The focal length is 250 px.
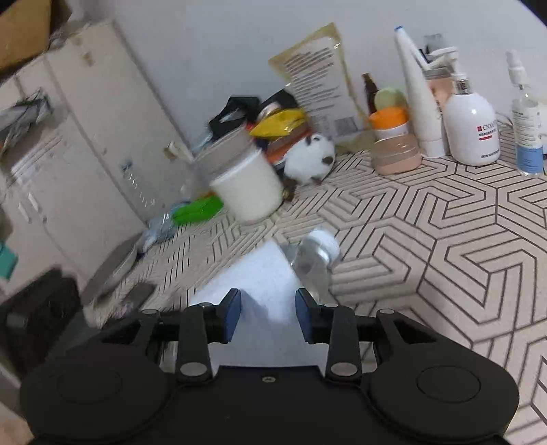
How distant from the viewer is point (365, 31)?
32.7 cm

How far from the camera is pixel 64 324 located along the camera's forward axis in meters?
0.13

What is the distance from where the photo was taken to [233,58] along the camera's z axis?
23.91 inches

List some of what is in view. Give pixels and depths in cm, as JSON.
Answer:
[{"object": "cloth", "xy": [263, 284], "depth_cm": 14.6}]

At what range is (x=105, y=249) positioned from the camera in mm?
905

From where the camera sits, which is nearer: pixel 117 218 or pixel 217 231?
pixel 217 231

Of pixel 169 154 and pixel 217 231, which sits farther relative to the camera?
pixel 169 154

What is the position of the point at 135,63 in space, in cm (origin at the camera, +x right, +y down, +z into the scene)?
(-61.0, -81.1, 85.1)

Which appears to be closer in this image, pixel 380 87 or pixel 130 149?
pixel 380 87

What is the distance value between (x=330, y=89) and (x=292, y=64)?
0.321ft

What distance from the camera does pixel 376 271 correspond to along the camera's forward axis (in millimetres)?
201

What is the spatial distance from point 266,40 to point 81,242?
0.97m

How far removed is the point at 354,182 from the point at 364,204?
0.201 ft

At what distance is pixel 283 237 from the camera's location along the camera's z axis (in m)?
0.32

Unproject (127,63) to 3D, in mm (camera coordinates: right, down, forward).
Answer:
(-641, -801, 823)

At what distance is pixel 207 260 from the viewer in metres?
0.38

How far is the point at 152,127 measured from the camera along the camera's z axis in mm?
977

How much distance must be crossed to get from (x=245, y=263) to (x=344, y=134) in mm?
331
